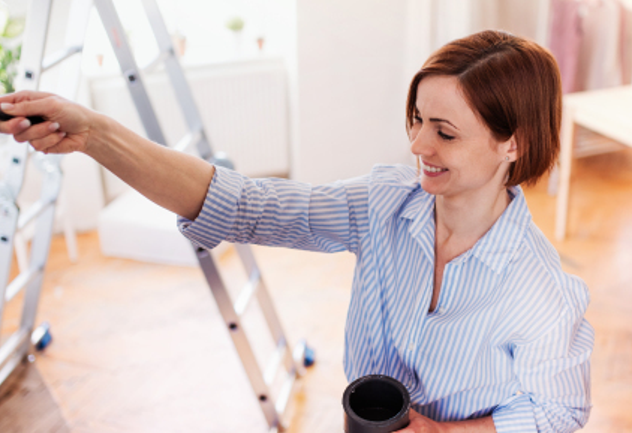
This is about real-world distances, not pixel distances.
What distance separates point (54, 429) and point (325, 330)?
3.78ft

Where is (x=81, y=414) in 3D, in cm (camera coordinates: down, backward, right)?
(74, -266, -87)

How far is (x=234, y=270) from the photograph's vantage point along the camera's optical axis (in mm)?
3641

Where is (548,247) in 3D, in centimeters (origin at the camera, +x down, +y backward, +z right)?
(6, -119, 41)

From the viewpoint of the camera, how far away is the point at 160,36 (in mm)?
2123

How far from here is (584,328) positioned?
1.18 metres

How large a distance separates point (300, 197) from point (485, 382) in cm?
45

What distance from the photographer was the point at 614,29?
4.02 metres

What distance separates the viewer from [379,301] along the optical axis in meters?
1.21

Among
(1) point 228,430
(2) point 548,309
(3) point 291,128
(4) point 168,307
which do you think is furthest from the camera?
(3) point 291,128

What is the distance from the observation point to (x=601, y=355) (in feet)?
9.42

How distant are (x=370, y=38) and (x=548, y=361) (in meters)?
3.19

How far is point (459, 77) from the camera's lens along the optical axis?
107 centimetres

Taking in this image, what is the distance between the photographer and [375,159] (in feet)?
14.2

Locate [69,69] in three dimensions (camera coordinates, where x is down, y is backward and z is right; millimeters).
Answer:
(-448, -2164, -749)

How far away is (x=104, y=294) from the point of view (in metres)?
3.37

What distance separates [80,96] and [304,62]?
120 centimetres

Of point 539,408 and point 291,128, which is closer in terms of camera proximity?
point 539,408

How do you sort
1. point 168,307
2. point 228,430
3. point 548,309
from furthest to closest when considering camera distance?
point 168,307 > point 228,430 > point 548,309

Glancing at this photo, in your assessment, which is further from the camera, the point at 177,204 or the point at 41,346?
the point at 41,346

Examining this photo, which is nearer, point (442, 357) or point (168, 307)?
point (442, 357)

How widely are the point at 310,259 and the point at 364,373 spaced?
8.01 feet

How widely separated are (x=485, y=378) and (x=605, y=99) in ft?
8.92
